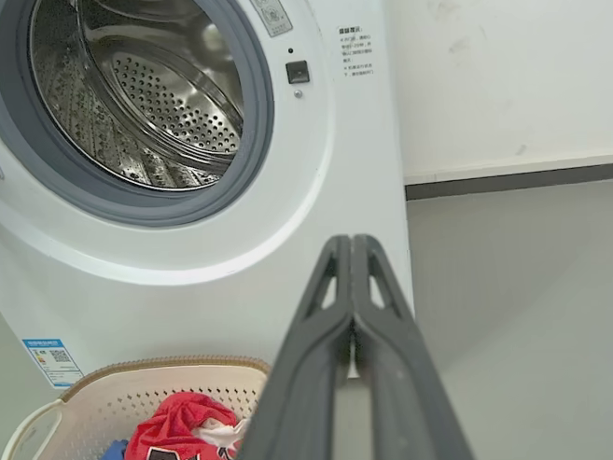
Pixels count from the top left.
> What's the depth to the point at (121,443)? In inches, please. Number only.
25
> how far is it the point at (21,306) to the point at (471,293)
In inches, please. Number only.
29
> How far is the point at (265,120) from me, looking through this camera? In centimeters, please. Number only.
51
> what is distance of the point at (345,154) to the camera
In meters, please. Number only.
0.50
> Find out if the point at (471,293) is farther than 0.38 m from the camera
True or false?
True.
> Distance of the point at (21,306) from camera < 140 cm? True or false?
True.
